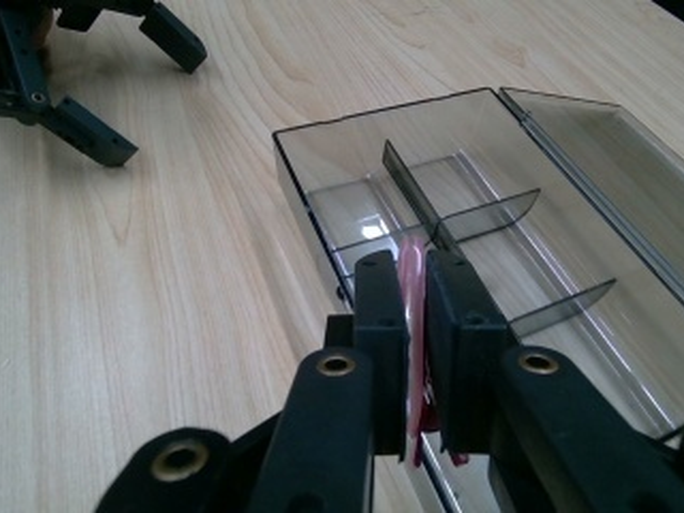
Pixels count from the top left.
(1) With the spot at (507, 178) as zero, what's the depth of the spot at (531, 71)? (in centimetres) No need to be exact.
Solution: 7
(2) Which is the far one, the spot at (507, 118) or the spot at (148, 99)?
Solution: spot at (148, 99)
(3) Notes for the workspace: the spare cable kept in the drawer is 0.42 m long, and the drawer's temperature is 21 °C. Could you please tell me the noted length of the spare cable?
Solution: The spare cable is noted as 0.42 m long.
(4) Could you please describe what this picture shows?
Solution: A black robotic gripper holds a pink item above an open, transparent divided box on a light wood-grain surface, with part of another black gripper-like device at the upper left.
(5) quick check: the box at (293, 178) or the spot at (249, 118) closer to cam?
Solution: box at (293, 178)
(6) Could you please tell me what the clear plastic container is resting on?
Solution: A light wood-grain surface
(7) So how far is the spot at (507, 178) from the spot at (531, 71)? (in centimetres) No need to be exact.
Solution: 12
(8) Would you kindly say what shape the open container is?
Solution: Rectangular
